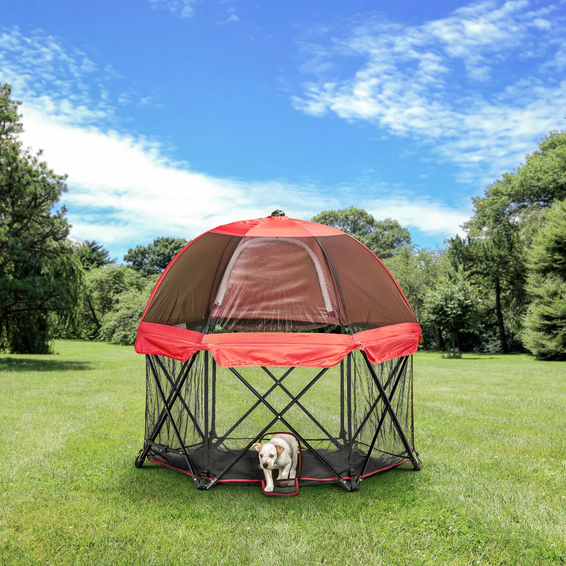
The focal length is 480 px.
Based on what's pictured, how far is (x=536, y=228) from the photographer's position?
21719mm

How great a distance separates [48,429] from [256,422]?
2.58 meters

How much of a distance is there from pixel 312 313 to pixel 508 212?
2382 cm

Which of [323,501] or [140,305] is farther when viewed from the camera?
[140,305]

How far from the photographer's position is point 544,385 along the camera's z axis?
403 inches

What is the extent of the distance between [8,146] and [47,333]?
6.46 meters

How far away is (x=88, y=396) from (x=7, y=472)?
4.32 metres

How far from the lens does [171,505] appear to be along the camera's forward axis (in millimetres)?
3484

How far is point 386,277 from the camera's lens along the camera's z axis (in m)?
4.50

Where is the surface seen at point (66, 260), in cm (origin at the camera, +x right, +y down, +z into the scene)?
(-584, -62, 1288)

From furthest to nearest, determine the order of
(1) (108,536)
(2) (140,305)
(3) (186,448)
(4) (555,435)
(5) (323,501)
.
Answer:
1. (2) (140,305)
2. (4) (555,435)
3. (3) (186,448)
4. (5) (323,501)
5. (1) (108,536)

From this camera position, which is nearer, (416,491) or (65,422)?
(416,491)

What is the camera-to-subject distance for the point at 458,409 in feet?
24.0

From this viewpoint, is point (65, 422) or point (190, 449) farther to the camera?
point (65, 422)

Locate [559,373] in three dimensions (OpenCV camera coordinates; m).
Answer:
(7.34, 2.40, 12.62)

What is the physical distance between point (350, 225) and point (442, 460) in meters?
38.9

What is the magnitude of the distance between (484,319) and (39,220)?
74.1ft

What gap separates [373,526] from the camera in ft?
10.4

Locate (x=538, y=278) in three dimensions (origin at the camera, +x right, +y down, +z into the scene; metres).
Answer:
(10.28, -0.18, 19.14)

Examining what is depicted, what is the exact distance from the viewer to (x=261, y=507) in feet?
11.3

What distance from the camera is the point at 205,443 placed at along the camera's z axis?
374 cm

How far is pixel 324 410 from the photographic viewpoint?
6.96m

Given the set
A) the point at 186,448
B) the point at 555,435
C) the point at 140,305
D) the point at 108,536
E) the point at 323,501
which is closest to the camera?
the point at 108,536
